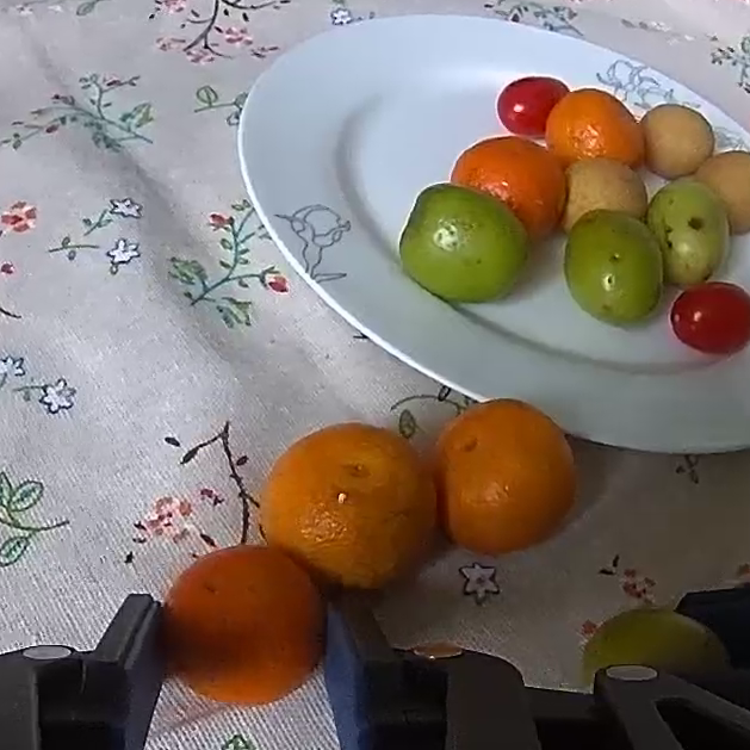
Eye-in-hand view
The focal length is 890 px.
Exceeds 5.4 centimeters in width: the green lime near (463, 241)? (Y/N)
N
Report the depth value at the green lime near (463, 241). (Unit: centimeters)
21.2 centimeters.
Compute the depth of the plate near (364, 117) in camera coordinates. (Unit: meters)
I'd say 0.279 meters.
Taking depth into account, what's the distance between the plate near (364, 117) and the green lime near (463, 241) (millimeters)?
About 87 millimeters apart.
